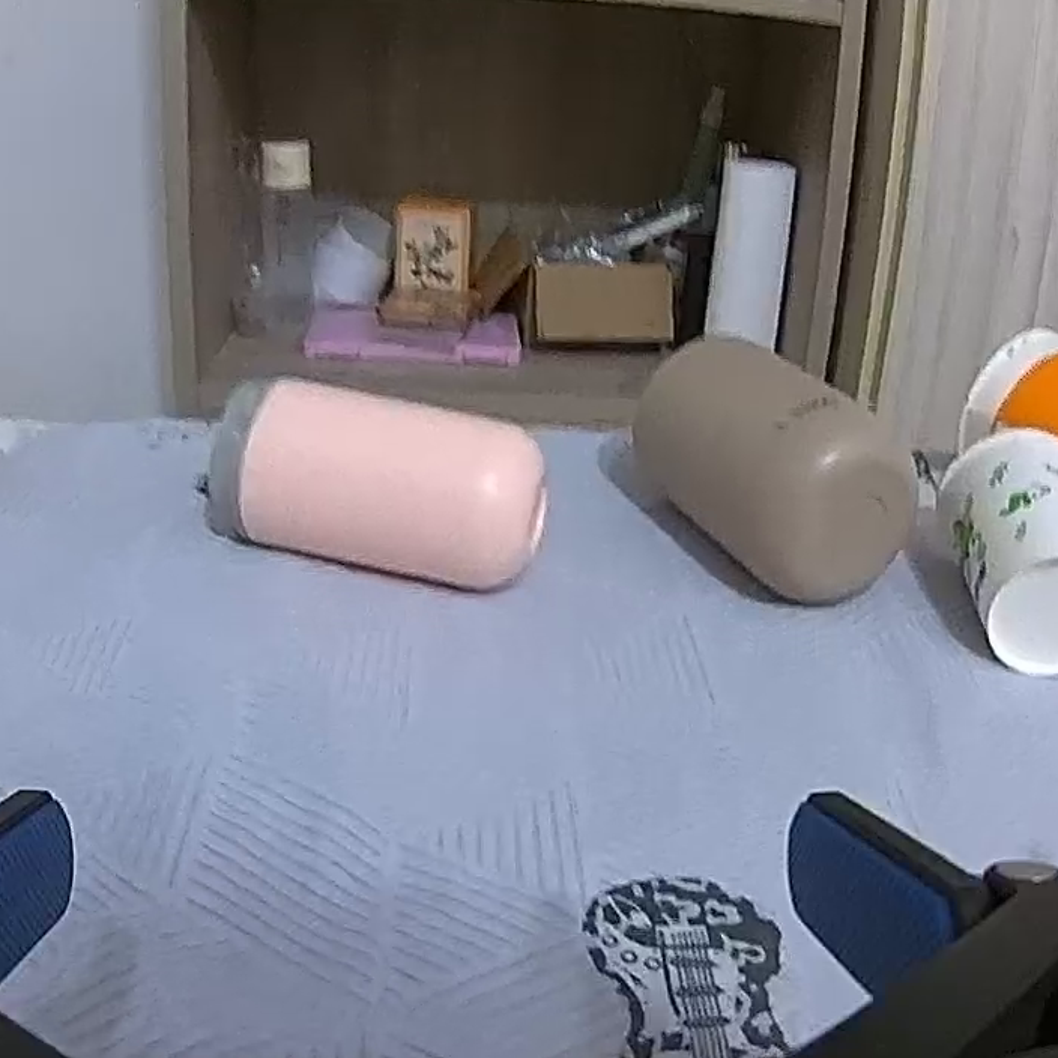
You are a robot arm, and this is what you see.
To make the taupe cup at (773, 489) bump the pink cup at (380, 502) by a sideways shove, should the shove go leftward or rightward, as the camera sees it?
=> leftward
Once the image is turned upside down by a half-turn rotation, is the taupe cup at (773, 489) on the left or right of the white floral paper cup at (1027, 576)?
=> right
